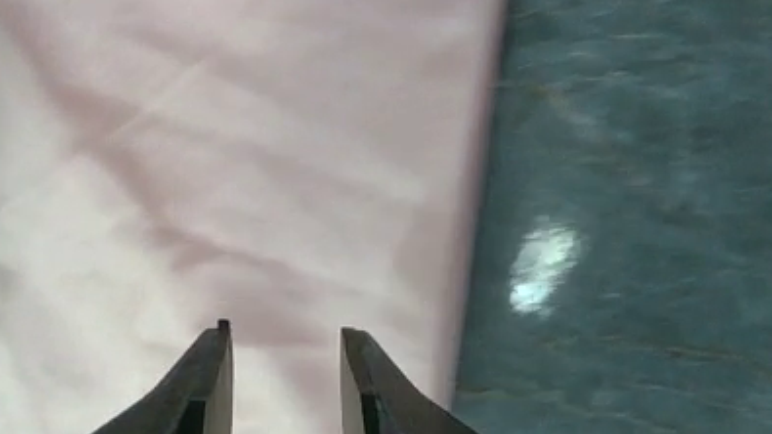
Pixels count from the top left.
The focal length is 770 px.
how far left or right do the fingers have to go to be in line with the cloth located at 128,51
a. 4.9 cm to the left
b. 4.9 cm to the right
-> a
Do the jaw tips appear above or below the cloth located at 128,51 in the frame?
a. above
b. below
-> b
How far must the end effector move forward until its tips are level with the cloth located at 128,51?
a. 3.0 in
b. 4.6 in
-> b
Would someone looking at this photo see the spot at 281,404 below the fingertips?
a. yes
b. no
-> a
